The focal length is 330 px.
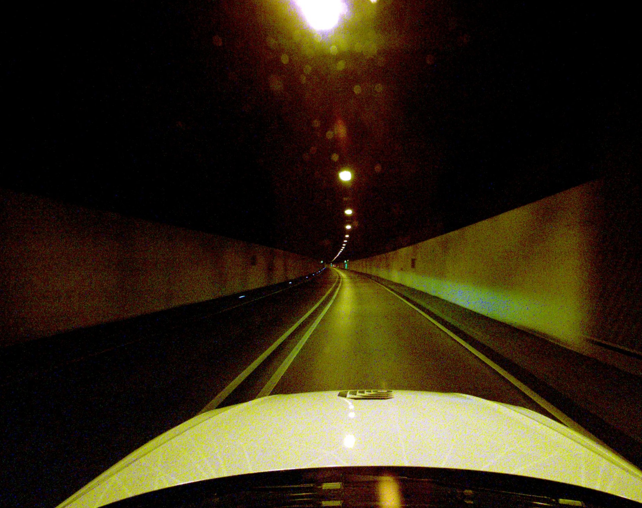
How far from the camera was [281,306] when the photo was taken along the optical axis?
12.6 meters

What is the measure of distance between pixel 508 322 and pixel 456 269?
4335 mm

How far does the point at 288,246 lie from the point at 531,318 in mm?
26748

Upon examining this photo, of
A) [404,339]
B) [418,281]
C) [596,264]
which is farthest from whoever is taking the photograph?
[418,281]

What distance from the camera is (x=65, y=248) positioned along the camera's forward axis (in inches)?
301

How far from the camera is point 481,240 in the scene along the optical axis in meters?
8.87

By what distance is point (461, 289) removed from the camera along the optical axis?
1044 cm

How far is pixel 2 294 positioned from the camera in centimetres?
644

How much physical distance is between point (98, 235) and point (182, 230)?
12.3 feet

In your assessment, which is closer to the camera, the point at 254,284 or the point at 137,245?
the point at 137,245

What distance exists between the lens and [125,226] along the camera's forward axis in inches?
371

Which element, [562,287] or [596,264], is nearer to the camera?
[596,264]

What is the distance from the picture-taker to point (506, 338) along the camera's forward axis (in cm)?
577

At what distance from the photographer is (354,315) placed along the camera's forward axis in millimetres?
10138

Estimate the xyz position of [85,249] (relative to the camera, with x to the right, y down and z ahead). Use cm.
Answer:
(-518, -8, 816)

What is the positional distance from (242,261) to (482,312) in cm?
1312

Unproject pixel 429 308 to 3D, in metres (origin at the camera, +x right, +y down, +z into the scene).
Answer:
(3.64, 1.80, 10.69)

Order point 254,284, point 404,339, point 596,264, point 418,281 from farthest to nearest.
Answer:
1. point 254,284
2. point 418,281
3. point 404,339
4. point 596,264

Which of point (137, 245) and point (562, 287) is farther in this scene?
point (137, 245)

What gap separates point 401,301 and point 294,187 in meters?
6.72

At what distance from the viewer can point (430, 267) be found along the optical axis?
50.0 feet

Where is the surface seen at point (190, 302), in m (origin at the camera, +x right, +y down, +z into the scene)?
(-4.57, 1.73, 12.56)

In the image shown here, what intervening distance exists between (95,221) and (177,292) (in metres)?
4.17
